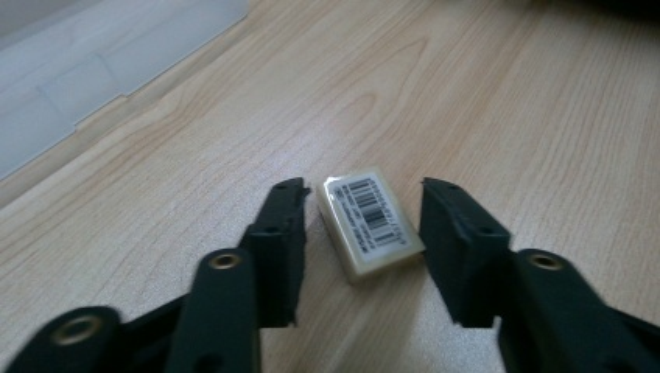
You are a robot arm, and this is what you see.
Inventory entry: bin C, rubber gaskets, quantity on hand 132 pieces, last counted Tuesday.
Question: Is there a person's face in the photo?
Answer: No, there isn't.

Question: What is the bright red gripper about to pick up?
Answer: The gripper is black, not red.

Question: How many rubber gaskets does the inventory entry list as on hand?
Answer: The entry lists 132 pieces on hand.

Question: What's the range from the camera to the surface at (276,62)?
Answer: 0.155 metres.

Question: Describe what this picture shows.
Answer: A black two-fingered gripper is positioned around a small beige block with a barcode label on a light wood-grain surface, with a translucent plastic object at the upper left.

